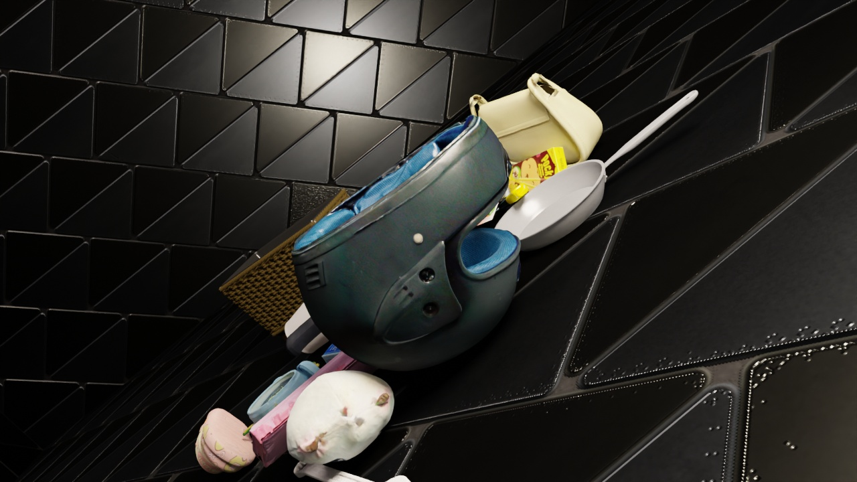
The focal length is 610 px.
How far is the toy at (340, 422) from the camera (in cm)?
76.5
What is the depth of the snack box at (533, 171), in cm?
111.9
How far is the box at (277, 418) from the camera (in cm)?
84.8
